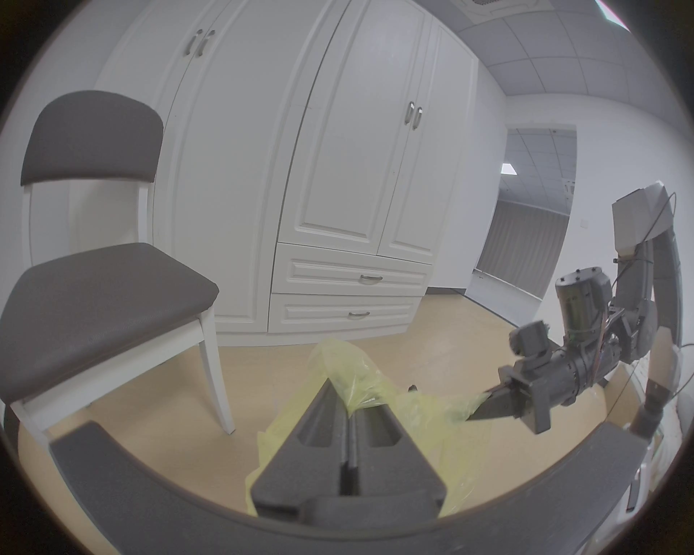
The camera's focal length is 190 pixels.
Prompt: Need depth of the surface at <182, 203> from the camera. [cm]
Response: ~40.9 cm

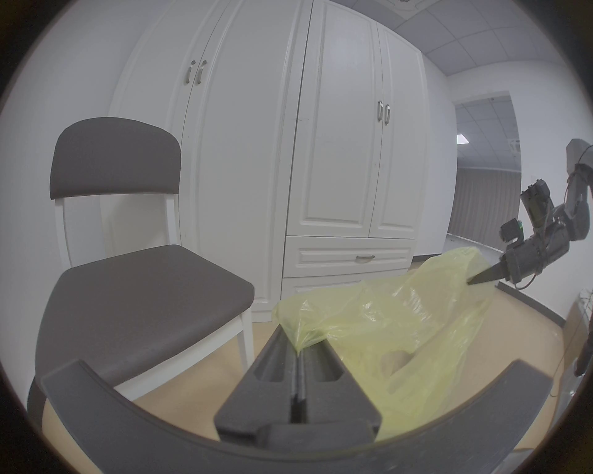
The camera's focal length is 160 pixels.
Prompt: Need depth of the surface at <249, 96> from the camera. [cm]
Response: ~43.7 cm

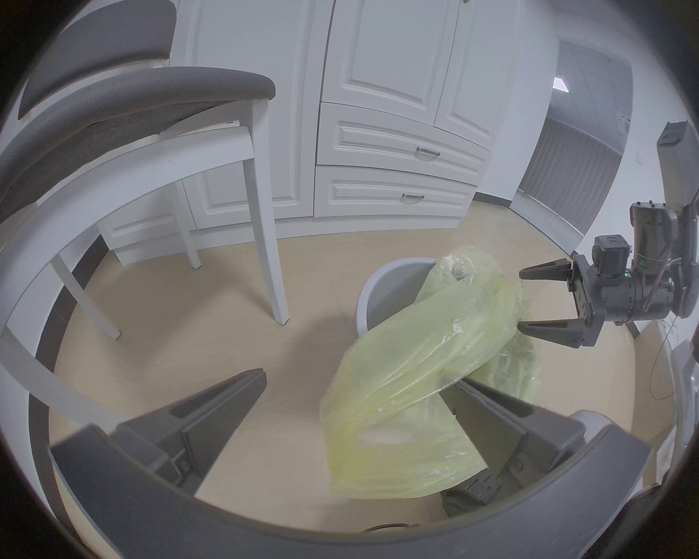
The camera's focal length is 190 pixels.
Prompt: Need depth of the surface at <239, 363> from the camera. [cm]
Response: ~33.8 cm

